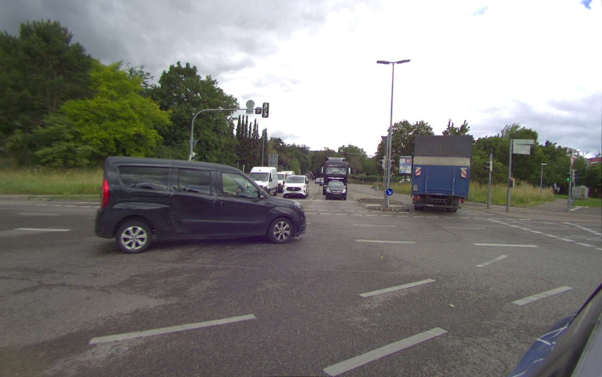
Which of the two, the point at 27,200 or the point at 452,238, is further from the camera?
the point at 27,200

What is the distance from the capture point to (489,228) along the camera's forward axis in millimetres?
10470

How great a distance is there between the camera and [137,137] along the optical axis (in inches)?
1435

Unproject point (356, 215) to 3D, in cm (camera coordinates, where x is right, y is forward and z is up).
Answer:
(260, 1356, -128)

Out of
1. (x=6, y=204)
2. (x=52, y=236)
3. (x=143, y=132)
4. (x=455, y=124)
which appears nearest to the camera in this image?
(x=52, y=236)

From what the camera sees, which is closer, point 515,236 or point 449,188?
point 515,236

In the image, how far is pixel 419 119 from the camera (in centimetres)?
5138

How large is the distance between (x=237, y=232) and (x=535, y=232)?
9312mm

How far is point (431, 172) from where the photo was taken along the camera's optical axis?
15.2 metres

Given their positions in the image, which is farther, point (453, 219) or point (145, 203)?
point (453, 219)

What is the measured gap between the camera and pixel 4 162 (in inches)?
1188

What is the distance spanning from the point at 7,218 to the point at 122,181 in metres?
7.60

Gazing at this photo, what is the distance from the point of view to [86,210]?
5.85 m

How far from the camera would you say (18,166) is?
29.5 m

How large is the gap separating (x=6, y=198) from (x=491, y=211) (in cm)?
2572

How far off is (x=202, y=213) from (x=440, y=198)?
584 inches

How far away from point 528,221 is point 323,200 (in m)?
12.7

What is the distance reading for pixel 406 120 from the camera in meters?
52.4

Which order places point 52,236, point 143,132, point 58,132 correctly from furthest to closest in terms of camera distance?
point 143,132, point 58,132, point 52,236

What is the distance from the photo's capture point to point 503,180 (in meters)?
33.0

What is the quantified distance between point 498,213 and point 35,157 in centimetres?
3922

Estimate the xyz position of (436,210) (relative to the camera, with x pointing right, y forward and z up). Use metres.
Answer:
(7.55, 16.81, -1.34)

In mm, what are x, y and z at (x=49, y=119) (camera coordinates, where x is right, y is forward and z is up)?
(-22717, 28590, 5738)
